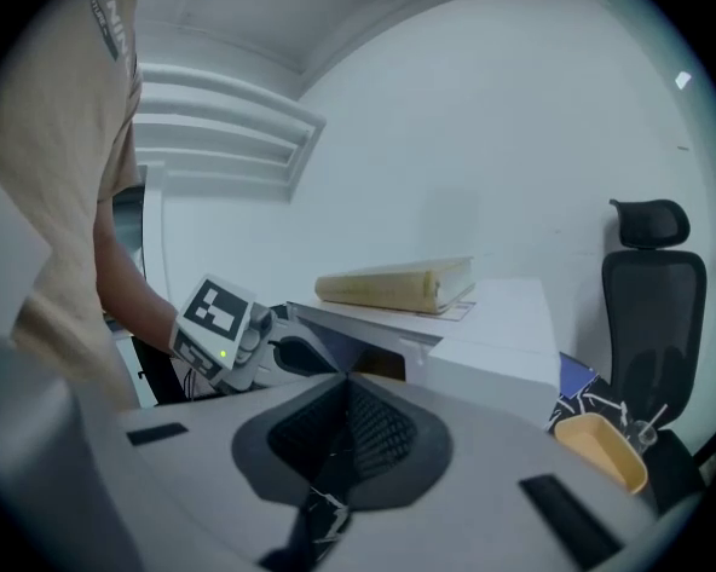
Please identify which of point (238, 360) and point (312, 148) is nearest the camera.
Point (238, 360)

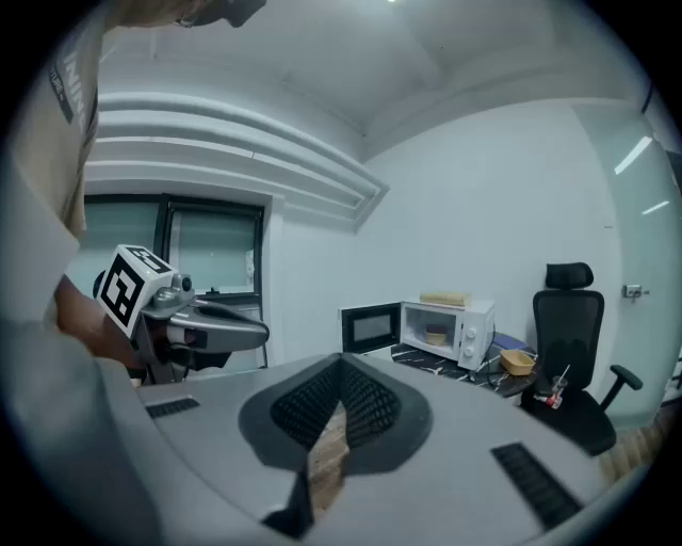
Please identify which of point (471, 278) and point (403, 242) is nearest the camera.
Point (471, 278)

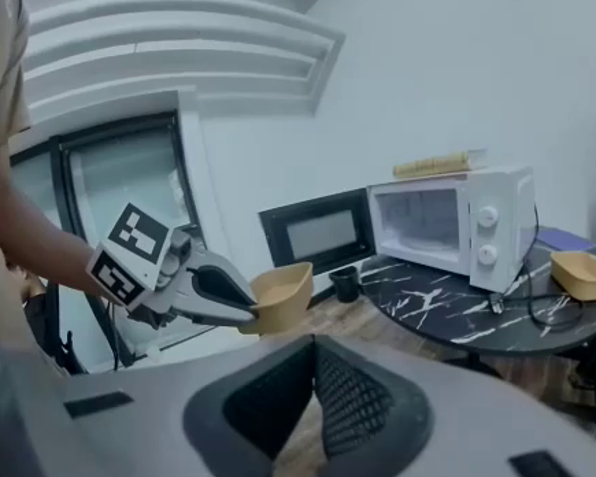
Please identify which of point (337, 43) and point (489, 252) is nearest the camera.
Point (489, 252)

